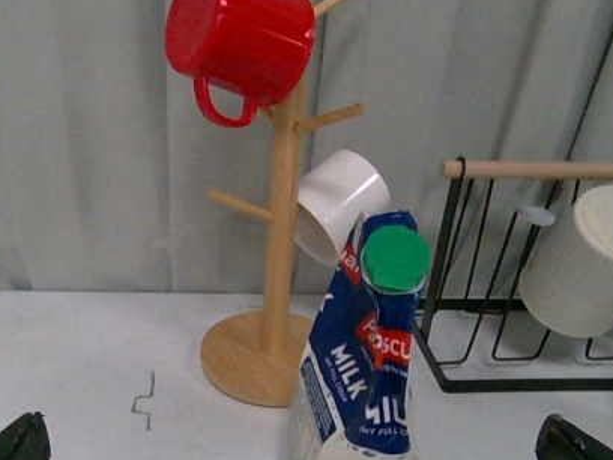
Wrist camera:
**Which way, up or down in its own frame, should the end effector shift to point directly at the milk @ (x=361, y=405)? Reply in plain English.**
Move down.

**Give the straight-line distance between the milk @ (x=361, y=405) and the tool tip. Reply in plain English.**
Looks like 218 millimetres.

